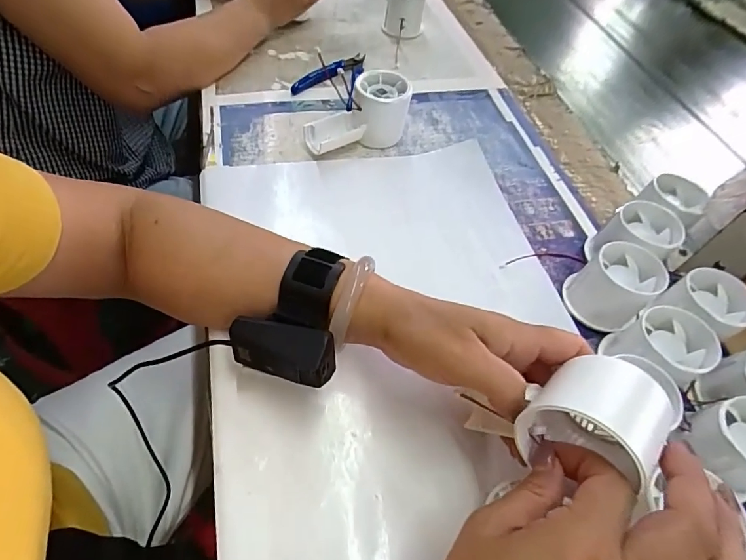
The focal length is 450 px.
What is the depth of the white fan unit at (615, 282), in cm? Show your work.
Endpoints: (577, 321), (651, 253)
True span ≈ 8.0 cm
Span in the image = √((651 − 577)² + (321 − 253)²) = 100 px
Distance = focal length × true span ÷ span in the image = 450 × 8.0 ÷ 100 = 36.0 cm
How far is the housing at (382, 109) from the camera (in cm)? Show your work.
Endpoints: (382, 69), (382, 149)
True span ≈ 8.4 cm
Span in the image = 149 − 69 = 80 px
Distance = focal length × true span ÷ span in the image = 450 × 8.4 ÷ 80 = 47.2 cm
